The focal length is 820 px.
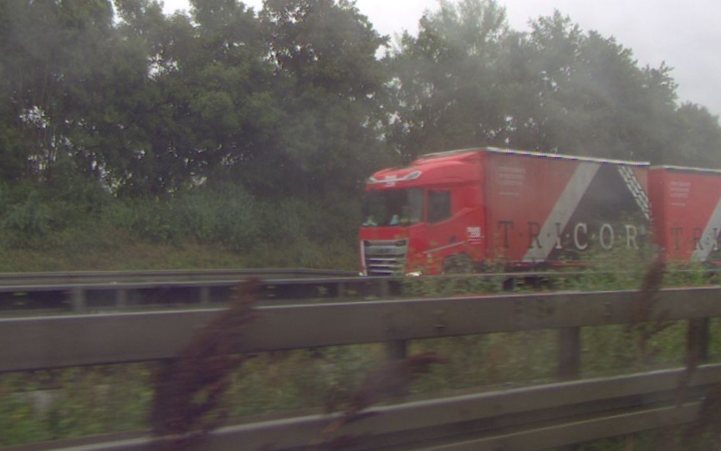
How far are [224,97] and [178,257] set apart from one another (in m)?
7.16

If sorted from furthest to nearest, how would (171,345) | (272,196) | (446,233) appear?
(272,196) → (446,233) → (171,345)

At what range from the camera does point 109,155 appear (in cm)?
3055

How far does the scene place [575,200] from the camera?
26.6m

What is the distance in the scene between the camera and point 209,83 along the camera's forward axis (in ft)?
109

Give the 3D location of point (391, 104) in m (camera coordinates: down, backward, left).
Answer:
(-5.86, -42.52, -1.42)

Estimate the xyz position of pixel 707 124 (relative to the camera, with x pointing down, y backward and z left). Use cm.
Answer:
(-689, -6378, -2379)

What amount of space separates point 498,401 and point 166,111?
98.2 feet

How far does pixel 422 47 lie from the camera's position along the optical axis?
4499cm

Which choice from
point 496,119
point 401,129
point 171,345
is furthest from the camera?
point 496,119

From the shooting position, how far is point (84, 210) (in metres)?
28.7

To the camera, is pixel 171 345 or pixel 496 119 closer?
pixel 171 345

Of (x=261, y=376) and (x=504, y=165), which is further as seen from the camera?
(x=504, y=165)

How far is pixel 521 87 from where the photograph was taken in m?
49.3

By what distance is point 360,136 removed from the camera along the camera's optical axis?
39.0 metres

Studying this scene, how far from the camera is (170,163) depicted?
33.5 metres

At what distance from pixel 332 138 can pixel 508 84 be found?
1615 centimetres

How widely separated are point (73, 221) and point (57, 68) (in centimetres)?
544

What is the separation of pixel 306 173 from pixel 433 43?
36.9 ft

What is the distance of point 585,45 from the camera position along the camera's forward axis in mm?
52919

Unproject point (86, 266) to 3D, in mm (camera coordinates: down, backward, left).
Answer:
(1135, -22438, 7715)

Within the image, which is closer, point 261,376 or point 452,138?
point 261,376

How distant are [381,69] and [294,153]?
28.2ft
